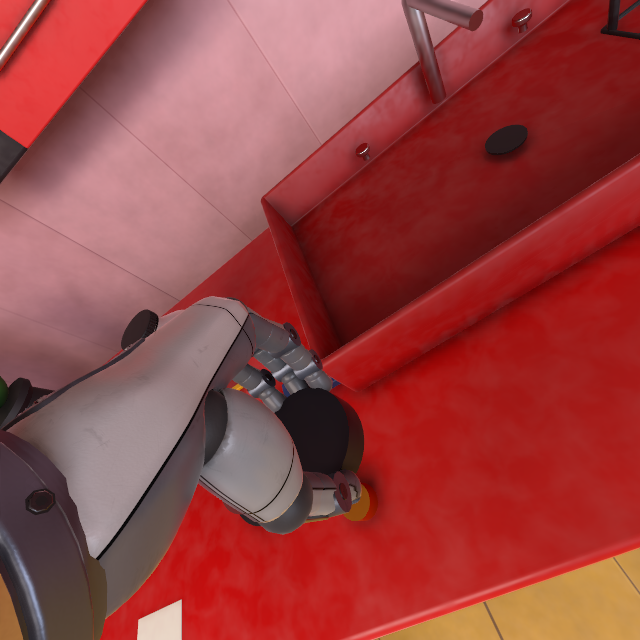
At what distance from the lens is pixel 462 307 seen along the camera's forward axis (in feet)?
1.518

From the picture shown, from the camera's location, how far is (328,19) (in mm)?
1017

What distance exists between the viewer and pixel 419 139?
2.502 ft

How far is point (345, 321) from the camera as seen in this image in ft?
2.092

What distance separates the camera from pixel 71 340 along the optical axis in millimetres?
1627

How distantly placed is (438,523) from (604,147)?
24.43 inches

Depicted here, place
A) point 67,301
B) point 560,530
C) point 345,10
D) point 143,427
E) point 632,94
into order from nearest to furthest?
point 143,427 → point 560,530 → point 632,94 → point 345,10 → point 67,301

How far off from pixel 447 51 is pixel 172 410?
3.027 feet

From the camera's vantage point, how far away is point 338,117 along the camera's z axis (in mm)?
1231

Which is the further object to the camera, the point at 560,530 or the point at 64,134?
the point at 64,134

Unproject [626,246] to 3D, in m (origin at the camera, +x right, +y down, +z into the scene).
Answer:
(0.423, -0.102, 0.442)

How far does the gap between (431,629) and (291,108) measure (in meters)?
1.861

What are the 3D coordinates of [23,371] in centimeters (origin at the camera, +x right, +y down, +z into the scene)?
(-156.1, 27.1, 168.3)

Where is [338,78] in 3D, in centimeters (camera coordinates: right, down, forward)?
(6.6, -86.1, 113.9)

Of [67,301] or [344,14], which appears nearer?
[344,14]

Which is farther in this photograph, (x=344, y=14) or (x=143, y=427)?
(x=344, y=14)

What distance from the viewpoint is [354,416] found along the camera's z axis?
186 mm

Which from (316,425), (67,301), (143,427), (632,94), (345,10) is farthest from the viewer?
(67,301)

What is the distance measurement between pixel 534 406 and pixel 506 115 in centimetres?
58.2

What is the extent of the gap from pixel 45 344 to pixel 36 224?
2.284 feet

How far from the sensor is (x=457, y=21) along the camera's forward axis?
494 mm

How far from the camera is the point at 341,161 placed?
806mm

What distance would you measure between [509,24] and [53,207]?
1.492 m
